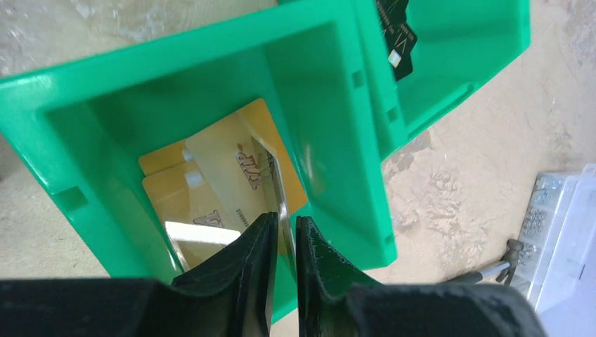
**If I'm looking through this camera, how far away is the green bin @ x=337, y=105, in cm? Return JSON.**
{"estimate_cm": 14.1}

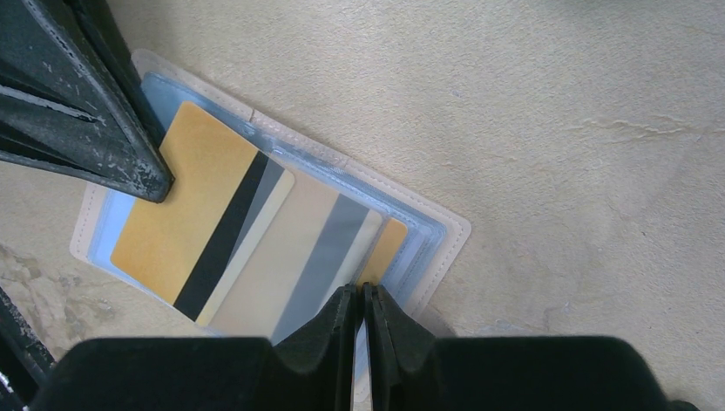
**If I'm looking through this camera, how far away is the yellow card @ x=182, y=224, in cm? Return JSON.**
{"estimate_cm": 16.0}

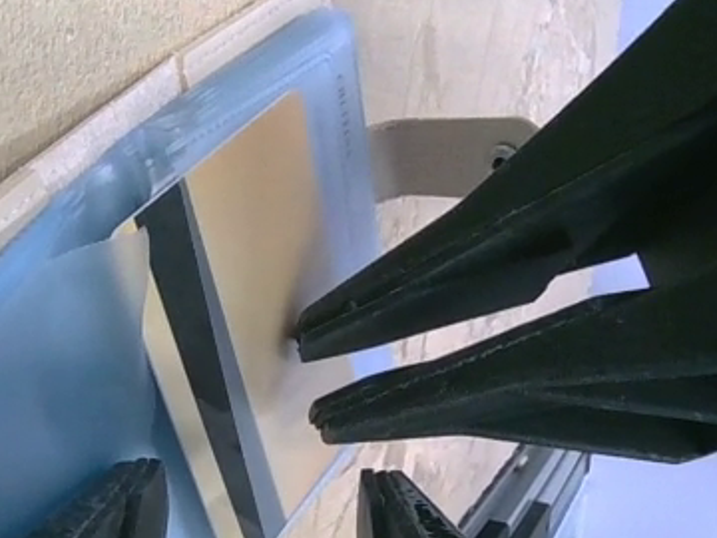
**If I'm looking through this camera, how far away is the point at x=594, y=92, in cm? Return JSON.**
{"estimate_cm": 14.2}

